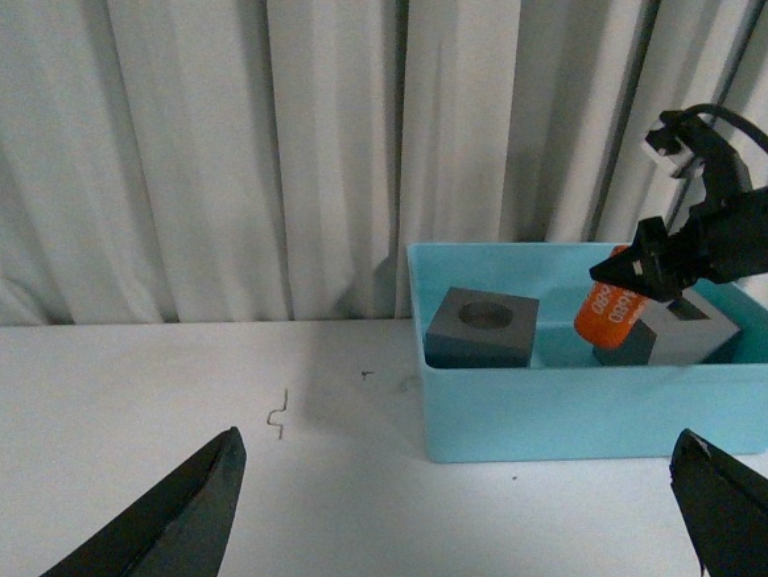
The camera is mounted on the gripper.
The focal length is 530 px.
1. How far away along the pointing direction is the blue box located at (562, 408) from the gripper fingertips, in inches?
9.4in
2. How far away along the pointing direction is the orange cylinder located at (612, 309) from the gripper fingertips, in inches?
11.7in
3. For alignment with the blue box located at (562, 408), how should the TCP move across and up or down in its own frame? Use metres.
0.117m right, 0.188m down
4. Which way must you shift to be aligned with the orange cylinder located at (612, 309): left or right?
Right
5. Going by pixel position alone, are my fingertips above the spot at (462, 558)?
Yes
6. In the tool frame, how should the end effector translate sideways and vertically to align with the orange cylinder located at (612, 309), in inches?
6.5in right, 5.2in down
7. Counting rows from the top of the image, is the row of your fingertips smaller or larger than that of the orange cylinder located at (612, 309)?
Larger
